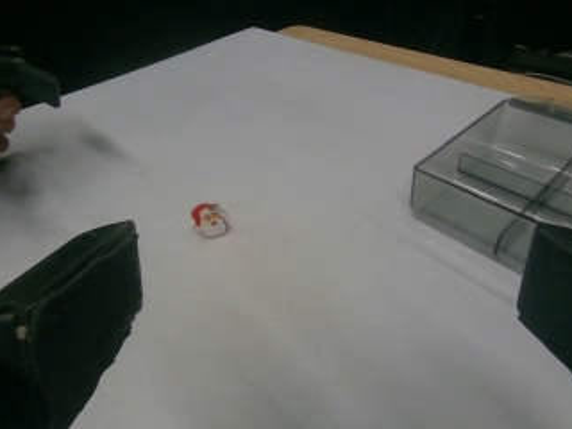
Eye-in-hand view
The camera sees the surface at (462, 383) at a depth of 18.7 centimetres.
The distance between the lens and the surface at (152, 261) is 26.9 centimetres.
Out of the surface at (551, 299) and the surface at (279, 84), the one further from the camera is the surface at (279, 84).
